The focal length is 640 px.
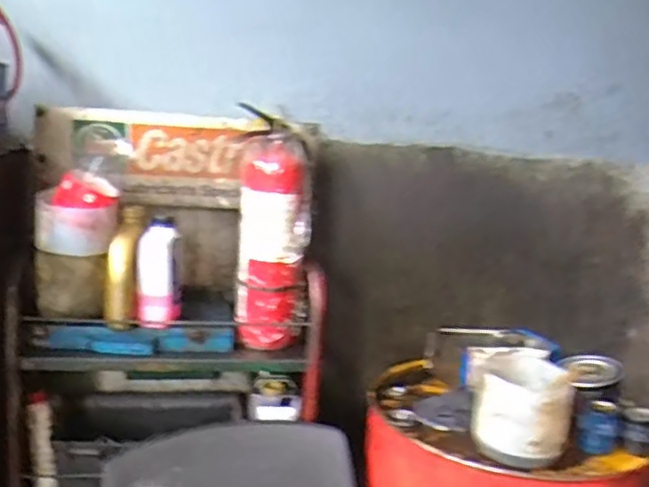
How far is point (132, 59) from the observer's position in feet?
5.811

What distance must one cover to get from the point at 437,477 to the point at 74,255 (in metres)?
0.816

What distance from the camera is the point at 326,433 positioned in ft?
4.144

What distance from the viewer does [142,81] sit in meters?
1.799

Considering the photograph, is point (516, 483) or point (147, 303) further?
point (147, 303)

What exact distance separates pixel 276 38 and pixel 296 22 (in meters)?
0.074

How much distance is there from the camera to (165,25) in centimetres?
175.1

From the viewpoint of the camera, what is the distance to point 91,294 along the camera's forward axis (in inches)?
50.75

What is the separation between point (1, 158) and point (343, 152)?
0.851m

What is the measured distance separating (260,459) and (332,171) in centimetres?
84.7

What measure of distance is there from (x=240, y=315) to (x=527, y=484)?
0.676 m

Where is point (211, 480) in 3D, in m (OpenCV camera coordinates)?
(-0.232, 0.485, 1.306)

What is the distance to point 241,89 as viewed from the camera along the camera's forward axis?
1.813m

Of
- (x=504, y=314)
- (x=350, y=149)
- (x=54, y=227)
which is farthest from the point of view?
(x=504, y=314)

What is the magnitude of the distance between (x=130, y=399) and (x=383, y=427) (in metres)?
0.685

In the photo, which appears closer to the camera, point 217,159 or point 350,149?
point 217,159

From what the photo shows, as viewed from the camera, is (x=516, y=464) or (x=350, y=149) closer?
(x=516, y=464)

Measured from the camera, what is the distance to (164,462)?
130.6 centimetres

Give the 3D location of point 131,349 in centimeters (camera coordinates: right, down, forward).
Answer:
(-39.7, 21.8, 131.2)

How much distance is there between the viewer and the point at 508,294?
1899 mm

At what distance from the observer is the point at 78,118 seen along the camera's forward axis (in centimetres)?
140.7

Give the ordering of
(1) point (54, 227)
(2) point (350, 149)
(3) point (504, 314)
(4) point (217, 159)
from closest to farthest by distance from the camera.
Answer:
(1) point (54, 227)
(4) point (217, 159)
(2) point (350, 149)
(3) point (504, 314)

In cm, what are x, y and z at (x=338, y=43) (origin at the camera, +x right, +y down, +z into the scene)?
(3.7, -53.3, 169.9)
